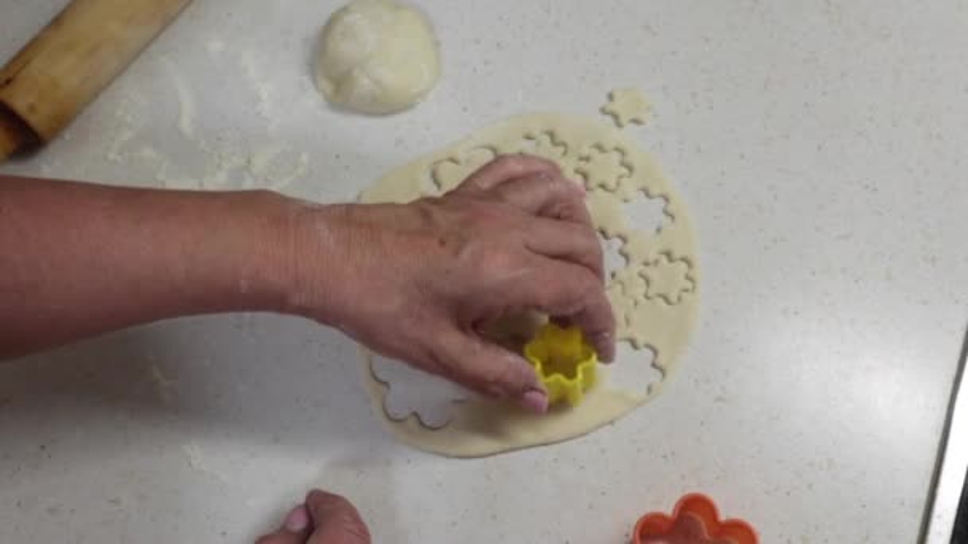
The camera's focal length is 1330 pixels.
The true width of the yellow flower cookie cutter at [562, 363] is 4.1 centimeters.
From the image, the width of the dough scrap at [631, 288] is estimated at 18.5 centimeters.
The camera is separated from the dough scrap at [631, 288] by 72.9 centimeters.
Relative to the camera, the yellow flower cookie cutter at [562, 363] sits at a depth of 68.2 centimeters.
